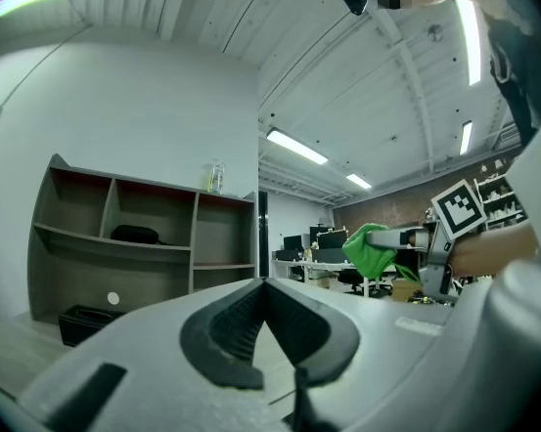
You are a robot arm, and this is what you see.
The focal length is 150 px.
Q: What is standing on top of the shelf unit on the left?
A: A clear bottle
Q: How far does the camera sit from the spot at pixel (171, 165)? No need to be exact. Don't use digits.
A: fifty-seven centimetres
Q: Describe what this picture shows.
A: A wide-angle view of a workspace with a dark gripper in front, a brown shelf unit on the left, and a green cloth held by another gripper with a black-and-white marker on the right.
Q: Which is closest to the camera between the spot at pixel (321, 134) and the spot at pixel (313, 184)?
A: the spot at pixel (321, 134)
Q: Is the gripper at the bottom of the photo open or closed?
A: It looks closed, with the tips of its two dark fingers meeting.
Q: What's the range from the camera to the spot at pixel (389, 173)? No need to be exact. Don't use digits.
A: three hundred twenty-six centimetres
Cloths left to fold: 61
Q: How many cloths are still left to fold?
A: 61 cloths
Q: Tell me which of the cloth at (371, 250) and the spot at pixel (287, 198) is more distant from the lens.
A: the spot at pixel (287, 198)
